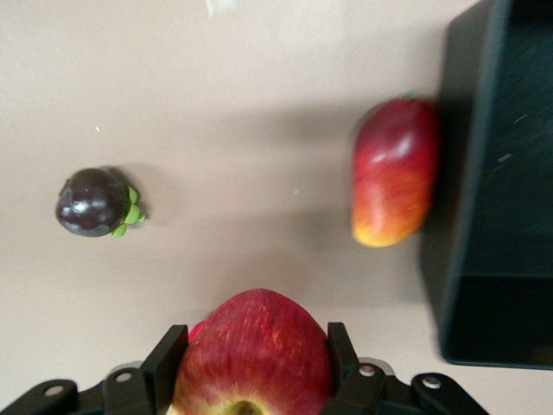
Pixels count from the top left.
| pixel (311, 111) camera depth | 27.4 centimeters. |
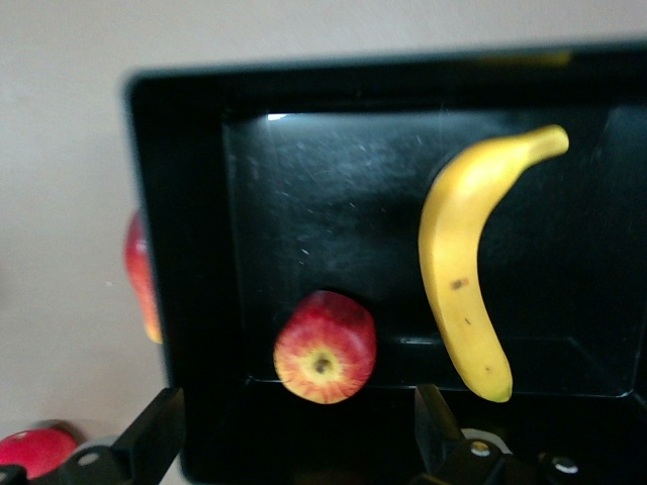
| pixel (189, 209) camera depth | 23.9 centimeters. |
